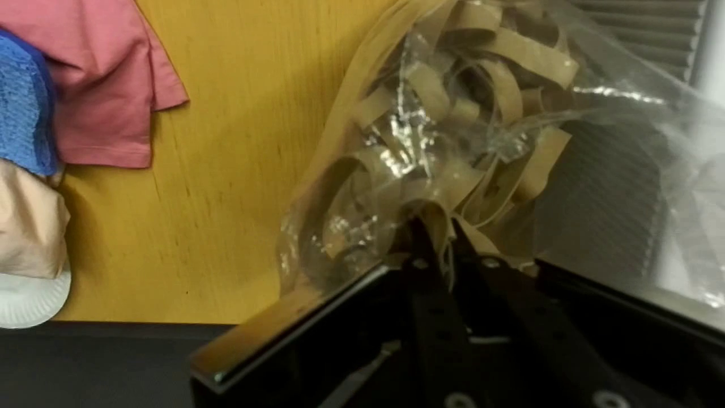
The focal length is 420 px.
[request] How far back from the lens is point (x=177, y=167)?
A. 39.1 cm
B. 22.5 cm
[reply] A
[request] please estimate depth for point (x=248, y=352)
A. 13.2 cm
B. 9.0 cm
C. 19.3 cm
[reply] B
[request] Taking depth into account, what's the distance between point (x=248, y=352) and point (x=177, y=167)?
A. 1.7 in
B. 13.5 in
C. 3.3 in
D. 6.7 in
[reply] B
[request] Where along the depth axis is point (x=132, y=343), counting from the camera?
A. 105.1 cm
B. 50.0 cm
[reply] B
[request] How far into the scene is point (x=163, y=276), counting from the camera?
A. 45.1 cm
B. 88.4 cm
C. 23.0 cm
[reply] A
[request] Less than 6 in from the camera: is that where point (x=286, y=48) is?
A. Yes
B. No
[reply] B
